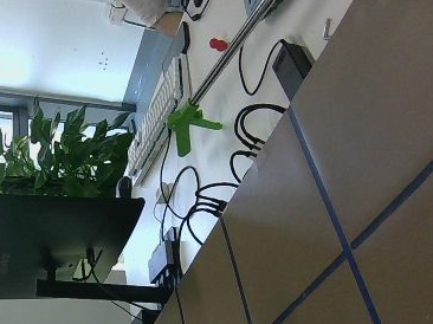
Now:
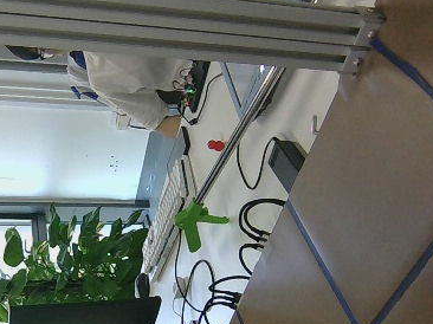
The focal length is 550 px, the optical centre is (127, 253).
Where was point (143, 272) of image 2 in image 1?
[126, 175]
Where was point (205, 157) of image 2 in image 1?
[204, 57]
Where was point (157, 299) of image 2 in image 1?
[141, 201]
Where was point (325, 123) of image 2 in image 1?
[342, 25]
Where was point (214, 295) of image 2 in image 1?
[199, 201]
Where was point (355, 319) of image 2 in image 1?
[342, 232]
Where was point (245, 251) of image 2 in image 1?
[237, 158]
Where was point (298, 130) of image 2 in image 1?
[309, 34]
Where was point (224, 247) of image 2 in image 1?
[213, 154]
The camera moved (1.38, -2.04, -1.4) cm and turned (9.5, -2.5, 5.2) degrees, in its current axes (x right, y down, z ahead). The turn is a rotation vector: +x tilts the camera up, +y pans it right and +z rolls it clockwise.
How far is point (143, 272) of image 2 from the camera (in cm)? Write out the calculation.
Same point in image 1: (126, 175)
Lens distortion: small
Without the rotation = (126, 175) rotated by (-9.5, 2.5, -5.2) degrees = (147, 266)
Shift in y = 266 - 272 = -6 px, too small to triangulate
Estimated depth ≈ 178.0 cm
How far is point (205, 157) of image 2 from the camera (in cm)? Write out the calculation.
Same point in image 1: (204, 57)
Lens distortion: small
Without the rotation = (204, 57) rotated by (-9.5, 2.5, -5.2) degrees = (211, 147)
Shift in y = 147 - 157 = -10 px
Pixels from centre = 147 - 253 = -106 px
Depth = (focal length * move down - pixels from centre * move ahead) / shift = (550 * (-2.04) - (-106) * (-1.4)) / (-10) = (-1122 - 148.4) / (-10) = -1270.4 / (-10) = 127.0 cm
